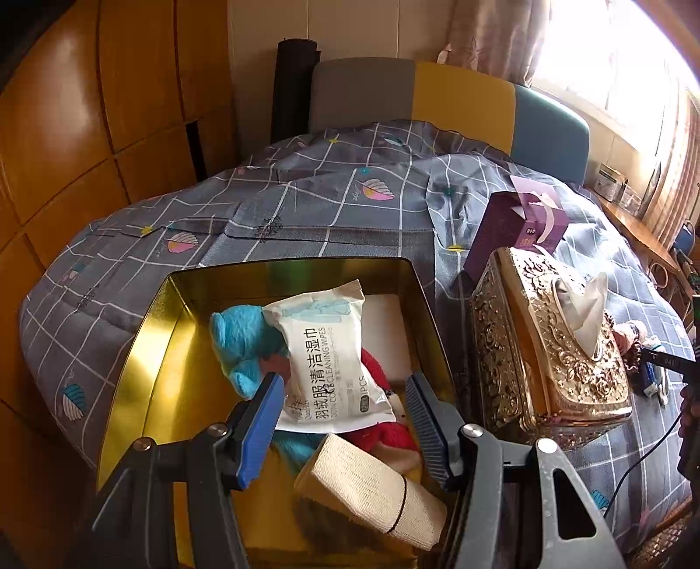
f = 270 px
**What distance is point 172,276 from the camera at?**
The depth of point 172,276 is 0.264 m.

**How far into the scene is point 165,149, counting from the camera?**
From the viewpoint of this photo, point 165,149 is 0.729 m away.

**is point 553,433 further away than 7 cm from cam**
yes

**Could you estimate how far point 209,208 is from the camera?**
From the viewpoint of this photo, point 209,208 is 0.480 m away.

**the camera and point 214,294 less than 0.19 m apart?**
no

